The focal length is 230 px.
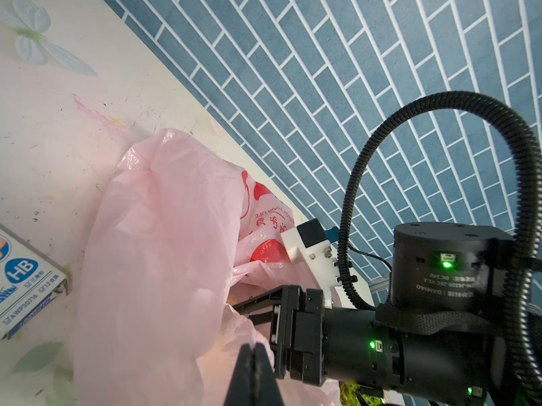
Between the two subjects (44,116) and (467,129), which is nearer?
(44,116)

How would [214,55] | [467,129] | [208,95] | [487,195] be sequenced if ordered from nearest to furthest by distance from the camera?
1. [214,55]
2. [208,95]
3. [467,129]
4. [487,195]

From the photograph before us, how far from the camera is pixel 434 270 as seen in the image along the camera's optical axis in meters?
0.131

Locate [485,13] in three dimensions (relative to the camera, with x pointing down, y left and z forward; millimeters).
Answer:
(-311, -373, 458)

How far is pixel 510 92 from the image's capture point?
0.535 meters

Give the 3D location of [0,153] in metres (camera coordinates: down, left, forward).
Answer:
(-0.042, 0.239, 0.184)

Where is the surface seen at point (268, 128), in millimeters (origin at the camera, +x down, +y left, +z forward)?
(-175, 11, 592)

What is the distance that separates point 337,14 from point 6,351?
0.612m

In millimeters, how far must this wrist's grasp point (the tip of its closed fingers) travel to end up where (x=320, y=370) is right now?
78

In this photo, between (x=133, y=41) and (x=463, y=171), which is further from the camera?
(x=463, y=171)

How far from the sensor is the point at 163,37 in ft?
1.579

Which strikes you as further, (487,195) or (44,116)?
(487,195)

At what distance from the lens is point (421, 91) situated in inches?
21.16

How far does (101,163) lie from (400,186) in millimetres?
710

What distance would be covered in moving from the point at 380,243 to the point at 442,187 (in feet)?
0.812

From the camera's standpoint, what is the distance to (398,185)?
0.682 metres

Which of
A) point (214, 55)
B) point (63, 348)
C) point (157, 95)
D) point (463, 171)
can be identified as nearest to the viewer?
point (63, 348)

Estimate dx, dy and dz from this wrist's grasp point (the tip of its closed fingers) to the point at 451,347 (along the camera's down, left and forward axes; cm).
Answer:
(2.1, -10.9, 4.2)

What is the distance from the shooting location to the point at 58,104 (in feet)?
0.825

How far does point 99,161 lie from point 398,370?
33.5cm

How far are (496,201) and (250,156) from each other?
711mm

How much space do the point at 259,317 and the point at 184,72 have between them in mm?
531

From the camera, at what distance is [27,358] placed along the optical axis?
139mm

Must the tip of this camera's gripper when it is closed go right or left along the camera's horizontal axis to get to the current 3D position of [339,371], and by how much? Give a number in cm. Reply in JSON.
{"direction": "right", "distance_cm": 5.3}

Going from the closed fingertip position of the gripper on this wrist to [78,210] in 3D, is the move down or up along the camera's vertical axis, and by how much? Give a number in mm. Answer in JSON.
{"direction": "up", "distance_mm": 50}

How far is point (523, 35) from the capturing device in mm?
476

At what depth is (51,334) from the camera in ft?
0.508
